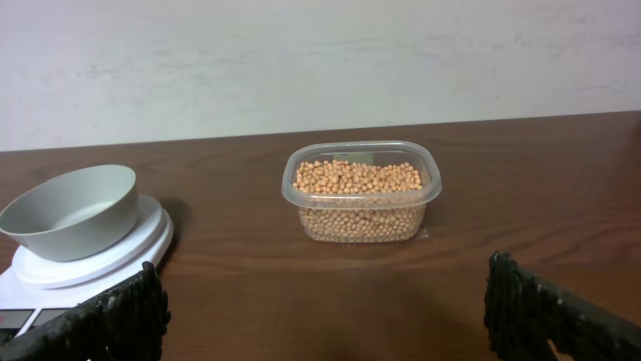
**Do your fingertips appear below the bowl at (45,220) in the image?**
Yes.

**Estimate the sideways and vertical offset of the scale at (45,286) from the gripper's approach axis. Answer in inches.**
9.9 in left; 5.6 in down.

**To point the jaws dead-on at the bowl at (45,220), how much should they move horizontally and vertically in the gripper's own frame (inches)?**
11.5 in left; 4.4 in down.

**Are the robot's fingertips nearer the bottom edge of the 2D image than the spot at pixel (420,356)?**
No.

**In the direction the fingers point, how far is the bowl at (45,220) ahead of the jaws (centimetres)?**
22.0 cm.

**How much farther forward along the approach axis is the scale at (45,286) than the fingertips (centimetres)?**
15.5 cm.

